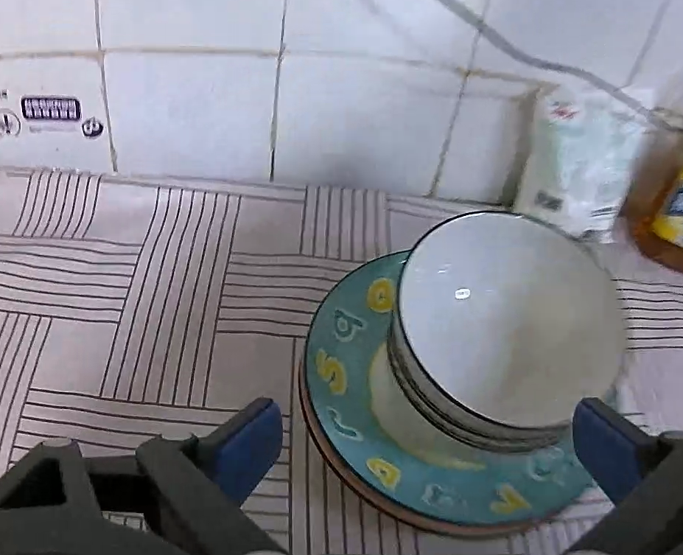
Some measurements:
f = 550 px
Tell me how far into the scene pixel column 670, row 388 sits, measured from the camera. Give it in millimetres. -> About 378 millimetres from the camera.
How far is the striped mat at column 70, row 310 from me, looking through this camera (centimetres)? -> Maybe 35.3 centimetres.
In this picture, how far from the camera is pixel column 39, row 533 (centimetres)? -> Close to 6.4 centimetres.
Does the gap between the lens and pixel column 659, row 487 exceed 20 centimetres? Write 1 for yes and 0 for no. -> 0
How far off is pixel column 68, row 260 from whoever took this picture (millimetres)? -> I'd estimate 383 millimetres.
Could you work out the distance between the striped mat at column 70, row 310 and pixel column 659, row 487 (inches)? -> Roughly 14.5 inches.
